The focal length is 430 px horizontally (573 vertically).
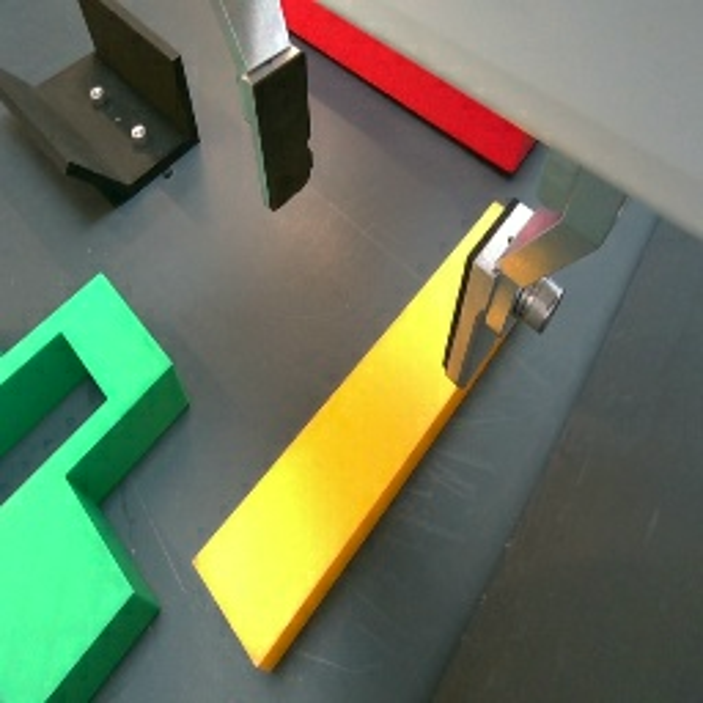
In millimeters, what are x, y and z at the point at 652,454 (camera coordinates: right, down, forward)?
(125, 31, 172)

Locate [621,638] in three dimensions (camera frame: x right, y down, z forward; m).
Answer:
(0.091, 0.070, 0.138)

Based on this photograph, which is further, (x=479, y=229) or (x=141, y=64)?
(x=141, y=64)

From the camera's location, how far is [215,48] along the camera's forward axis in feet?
1.151

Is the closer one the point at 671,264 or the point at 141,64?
the point at 671,264

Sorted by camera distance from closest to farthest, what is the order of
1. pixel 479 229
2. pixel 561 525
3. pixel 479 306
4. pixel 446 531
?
pixel 479 306 < pixel 561 525 < pixel 446 531 < pixel 479 229

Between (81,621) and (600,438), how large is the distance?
219 mm

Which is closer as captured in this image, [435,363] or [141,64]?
[435,363]

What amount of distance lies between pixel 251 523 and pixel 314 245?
0.144 metres

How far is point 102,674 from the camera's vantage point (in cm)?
16.6

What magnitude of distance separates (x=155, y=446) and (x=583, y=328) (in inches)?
9.39

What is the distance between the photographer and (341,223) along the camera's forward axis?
0.274m

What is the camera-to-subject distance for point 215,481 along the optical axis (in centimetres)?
20.5

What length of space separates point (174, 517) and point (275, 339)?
8.5cm

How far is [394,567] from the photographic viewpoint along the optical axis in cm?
19.1

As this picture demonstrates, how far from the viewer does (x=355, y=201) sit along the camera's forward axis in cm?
28.2

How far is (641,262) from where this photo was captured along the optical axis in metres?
0.267

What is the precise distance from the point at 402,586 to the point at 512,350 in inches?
4.54

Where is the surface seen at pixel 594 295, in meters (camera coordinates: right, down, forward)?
(0.150, -0.025, 0.255)

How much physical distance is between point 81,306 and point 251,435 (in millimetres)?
96

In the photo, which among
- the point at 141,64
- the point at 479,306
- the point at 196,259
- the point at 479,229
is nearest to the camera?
the point at 479,306

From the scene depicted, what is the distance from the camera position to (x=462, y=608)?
18.5 cm

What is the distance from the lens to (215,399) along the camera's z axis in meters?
0.222
